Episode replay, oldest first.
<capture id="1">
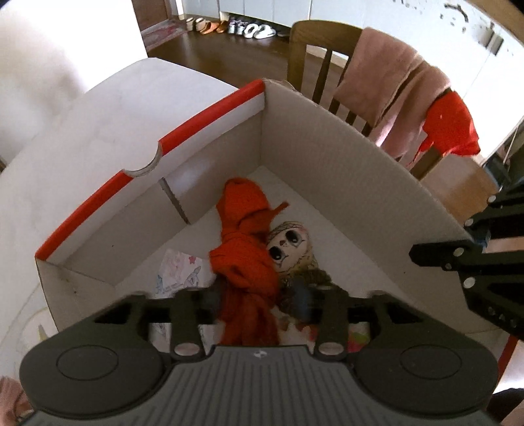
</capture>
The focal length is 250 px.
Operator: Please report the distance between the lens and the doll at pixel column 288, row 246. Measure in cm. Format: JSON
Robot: {"estimate_cm": 17.6}
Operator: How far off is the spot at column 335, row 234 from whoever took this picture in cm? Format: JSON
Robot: {"estimate_cm": 21.6}
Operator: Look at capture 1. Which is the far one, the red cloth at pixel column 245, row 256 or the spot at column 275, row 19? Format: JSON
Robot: {"estimate": "spot at column 275, row 19"}
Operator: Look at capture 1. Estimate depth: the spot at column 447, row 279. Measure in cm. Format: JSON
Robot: {"estimate_cm": 13.8}
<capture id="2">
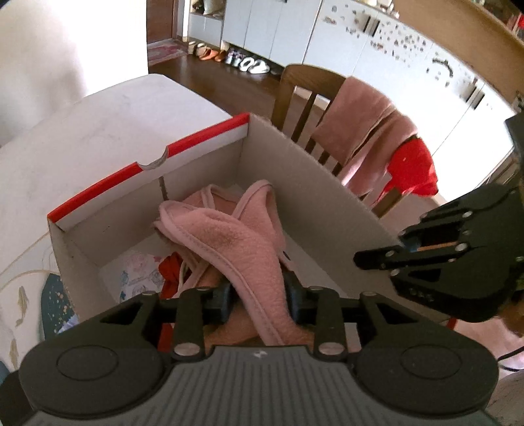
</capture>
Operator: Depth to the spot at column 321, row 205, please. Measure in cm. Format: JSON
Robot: {"estimate_cm": 21.3}
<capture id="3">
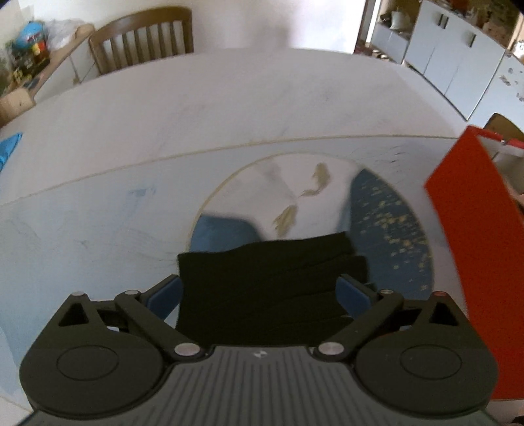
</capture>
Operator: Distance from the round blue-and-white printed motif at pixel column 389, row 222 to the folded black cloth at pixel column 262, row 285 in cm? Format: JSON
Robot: {"estimate_cm": 14.5}
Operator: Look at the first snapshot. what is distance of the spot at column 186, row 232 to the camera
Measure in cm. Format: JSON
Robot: {"estimate_cm": 21.7}
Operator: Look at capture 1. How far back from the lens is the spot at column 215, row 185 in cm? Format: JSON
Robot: {"estimate_cm": 20.6}
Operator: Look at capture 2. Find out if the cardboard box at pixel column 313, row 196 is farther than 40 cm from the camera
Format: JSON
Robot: {"estimate": false}
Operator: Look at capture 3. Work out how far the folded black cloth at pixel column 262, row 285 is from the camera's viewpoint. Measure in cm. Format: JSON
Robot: {"estimate_cm": 18.8}
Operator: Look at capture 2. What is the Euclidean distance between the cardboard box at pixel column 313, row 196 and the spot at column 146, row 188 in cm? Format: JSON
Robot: {"estimate_cm": 14.6}
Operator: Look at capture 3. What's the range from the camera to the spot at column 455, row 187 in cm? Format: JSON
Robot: {"estimate_cm": 19.5}
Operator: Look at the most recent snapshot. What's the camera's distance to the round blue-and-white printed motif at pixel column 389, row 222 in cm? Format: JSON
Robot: {"estimate_cm": 22.8}
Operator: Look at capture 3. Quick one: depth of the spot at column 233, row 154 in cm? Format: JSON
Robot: {"estimate_cm": 26.3}
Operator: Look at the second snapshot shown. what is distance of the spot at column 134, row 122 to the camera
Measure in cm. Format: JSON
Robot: {"estimate_cm": 34.0}
